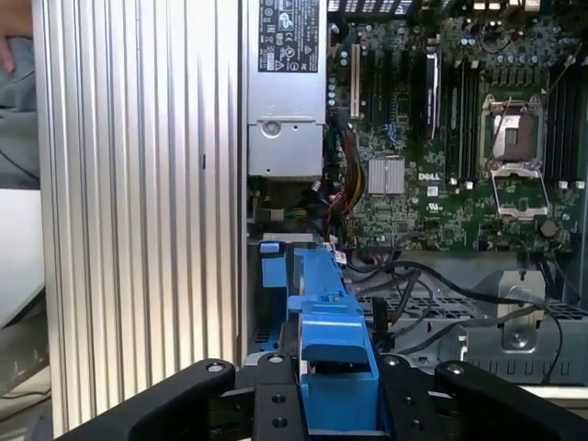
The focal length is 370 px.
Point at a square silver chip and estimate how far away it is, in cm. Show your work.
Location: (387, 170)
Edge pixels: (386, 158), (386, 194)
Size in the image = 194 − 158 = 36 px
Real size ≈ 4.5 cm
Distance from the camera = focal length × real size / size in the image = 370 × 4.5 / 36 = 46.2 cm
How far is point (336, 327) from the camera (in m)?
0.112
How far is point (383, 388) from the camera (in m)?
0.097
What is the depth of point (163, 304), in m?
0.509
